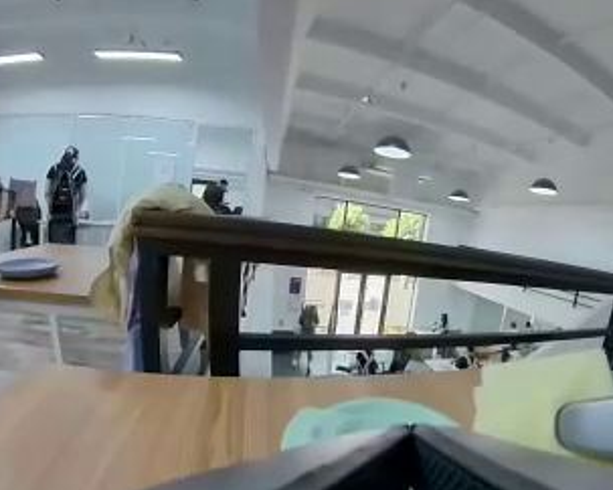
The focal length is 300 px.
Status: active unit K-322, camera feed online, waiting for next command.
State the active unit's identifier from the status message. K-322
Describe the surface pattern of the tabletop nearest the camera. It has a light brown wood-grain pattern.
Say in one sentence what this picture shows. It shows a wide-angle view across a wooden table and a dark railing into a large, bright room with people in the background.
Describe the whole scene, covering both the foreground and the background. A wooden tabletop in the foreground holds a mint-green item and a pale yellow item, with a dark frame or railing rising behind it. Beyond that is a bright, white-walled indoor space with people, hanging dome lamps and tall windows. Part of a dark gripper or device shows at the bottom edge.
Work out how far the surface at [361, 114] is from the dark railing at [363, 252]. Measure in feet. 19.1 ft
